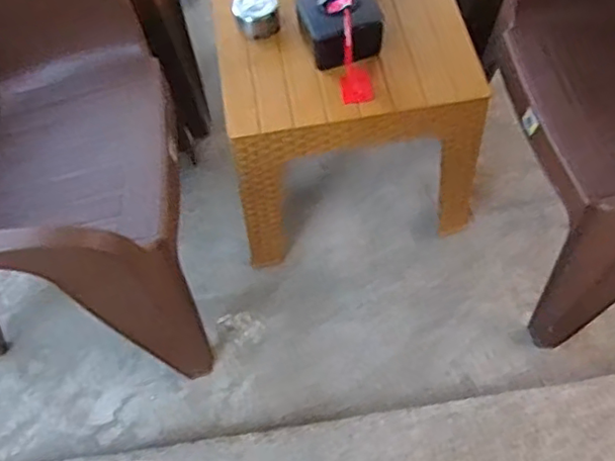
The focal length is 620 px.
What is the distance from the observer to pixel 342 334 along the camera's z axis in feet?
4.243

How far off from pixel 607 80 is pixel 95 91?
3.282 feet

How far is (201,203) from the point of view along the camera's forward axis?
148.3 cm

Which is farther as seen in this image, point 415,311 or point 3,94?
point 415,311

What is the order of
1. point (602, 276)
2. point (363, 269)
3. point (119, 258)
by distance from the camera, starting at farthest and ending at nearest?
point (363, 269), point (602, 276), point (119, 258)

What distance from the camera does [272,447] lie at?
1115mm

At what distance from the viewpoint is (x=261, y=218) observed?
3.983 feet

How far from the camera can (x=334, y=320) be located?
1.309 metres

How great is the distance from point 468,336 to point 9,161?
970 mm

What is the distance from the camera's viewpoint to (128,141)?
4.156 ft

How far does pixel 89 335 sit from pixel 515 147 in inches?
39.44

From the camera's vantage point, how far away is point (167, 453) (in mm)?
1132

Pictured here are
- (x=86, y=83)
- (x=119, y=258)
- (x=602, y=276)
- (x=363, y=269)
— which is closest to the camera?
(x=119, y=258)

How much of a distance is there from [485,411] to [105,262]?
28.94 inches

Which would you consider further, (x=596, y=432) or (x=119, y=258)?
(x=596, y=432)

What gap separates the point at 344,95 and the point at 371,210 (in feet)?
1.581

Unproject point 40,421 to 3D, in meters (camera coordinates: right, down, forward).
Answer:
(-0.530, 0.379, 1.248)

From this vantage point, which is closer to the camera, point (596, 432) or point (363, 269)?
point (596, 432)

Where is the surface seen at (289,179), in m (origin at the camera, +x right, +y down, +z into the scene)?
(-0.042, -0.121, 1.464)

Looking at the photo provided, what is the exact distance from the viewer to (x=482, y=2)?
1223mm

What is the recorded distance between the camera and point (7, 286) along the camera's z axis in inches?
52.06

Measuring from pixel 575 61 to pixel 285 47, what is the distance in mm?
556

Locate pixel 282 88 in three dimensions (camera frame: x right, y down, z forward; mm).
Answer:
(-43, -245, 1063)
